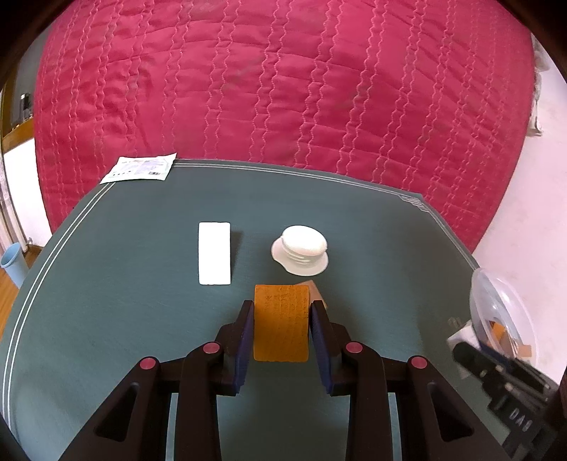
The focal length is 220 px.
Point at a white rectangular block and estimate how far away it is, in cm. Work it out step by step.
Pixel: (214, 252)
Opposite edges: (214, 222), (214, 284)
Span in the image = 284 − 222 = 62 px
Actual span ≈ 6.0 cm
Depth = focal length × actual span / span in the image = 220 × 6.0 / 62 = 21.3 cm
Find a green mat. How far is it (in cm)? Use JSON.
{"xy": [123, 318], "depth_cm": 15.0}
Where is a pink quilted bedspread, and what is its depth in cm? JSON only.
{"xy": [283, 81], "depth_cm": 34.2}
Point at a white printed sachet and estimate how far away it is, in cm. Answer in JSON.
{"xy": [140, 168], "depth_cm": 34.1}
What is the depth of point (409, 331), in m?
0.198
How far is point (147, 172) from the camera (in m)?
0.336
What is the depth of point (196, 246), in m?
0.236
